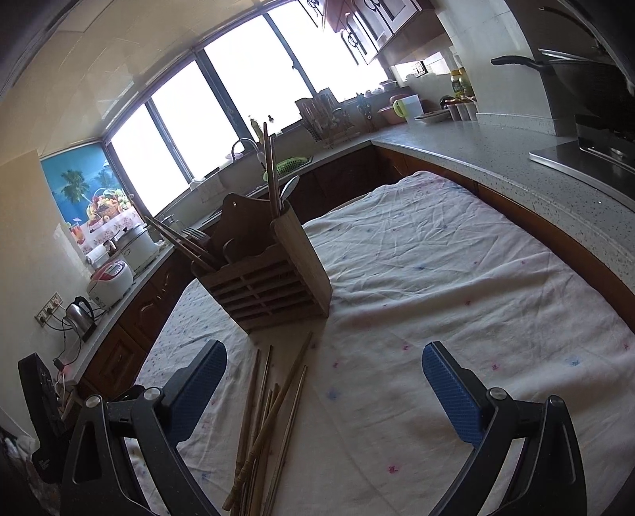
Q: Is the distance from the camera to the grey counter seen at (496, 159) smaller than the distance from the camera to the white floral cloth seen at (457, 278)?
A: no
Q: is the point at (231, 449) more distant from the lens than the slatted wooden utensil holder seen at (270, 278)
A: no
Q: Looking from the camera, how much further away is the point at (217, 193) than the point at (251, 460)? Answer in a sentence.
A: My estimate is 159.9 cm.
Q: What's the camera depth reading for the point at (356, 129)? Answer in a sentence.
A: Its depth is about 142.2 cm.
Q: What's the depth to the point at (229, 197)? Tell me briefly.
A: 29.8 cm.
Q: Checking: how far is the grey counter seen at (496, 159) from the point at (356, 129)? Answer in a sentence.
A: I'd say 132.6 cm.
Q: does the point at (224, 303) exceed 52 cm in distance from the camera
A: no
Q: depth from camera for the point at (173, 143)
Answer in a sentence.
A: It's 168.5 cm away.
